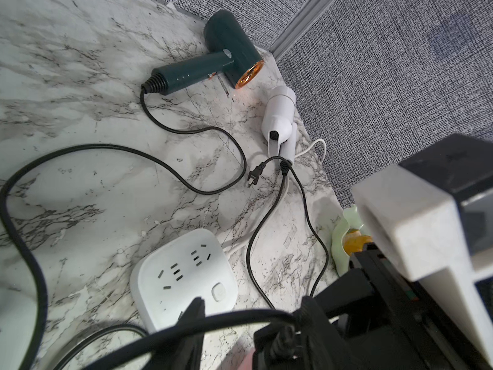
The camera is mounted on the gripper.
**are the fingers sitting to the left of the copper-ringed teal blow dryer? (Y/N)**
N.

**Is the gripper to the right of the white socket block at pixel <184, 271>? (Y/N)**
Y.

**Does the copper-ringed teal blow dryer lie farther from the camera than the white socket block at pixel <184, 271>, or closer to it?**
Farther.

